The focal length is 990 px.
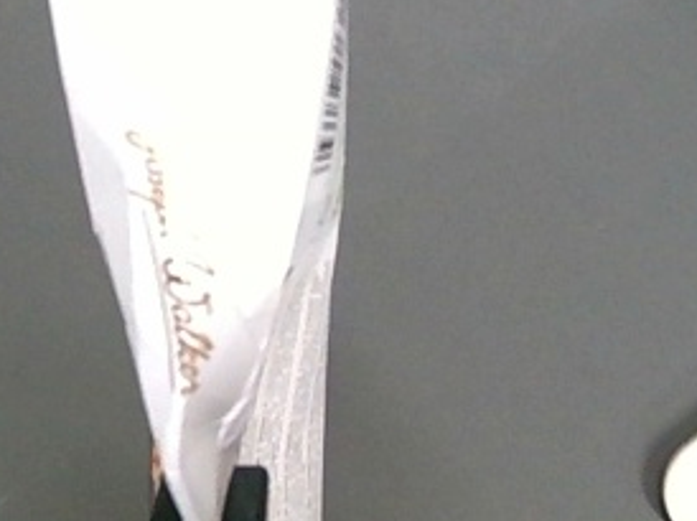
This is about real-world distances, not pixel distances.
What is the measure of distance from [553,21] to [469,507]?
283 millimetres

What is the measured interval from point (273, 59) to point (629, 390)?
495 millimetres

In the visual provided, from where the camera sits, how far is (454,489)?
1.938ft

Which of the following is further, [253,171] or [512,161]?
[512,161]

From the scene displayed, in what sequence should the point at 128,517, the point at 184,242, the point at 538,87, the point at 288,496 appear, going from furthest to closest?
the point at 128,517
the point at 538,87
the point at 288,496
the point at 184,242

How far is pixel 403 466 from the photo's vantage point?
58.9 centimetres

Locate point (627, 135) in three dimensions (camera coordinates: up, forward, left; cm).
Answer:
(7.0, 56.0, -15.5)

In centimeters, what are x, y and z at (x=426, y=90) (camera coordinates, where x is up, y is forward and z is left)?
(9.6, 55.5, -4.3)

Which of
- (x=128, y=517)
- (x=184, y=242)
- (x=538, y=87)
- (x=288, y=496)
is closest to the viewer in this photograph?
(x=184, y=242)

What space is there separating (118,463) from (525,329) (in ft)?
0.826

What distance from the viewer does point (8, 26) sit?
547 millimetres

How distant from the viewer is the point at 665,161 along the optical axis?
0.562 meters

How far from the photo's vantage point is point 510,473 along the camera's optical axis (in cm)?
59.0

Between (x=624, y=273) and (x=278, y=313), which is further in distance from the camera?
(x=624, y=273)

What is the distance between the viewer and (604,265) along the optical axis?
57.1 cm

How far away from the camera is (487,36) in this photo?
0.550 meters

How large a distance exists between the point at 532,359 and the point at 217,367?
1.538 feet

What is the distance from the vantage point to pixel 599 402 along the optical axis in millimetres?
583

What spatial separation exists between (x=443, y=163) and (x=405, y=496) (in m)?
0.196

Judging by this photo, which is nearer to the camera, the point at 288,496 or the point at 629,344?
the point at 288,496

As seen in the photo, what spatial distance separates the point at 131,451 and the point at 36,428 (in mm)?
58

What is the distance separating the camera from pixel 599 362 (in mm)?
580

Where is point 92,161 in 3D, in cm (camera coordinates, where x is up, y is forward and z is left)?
(1.3, 12.8, 3.4)
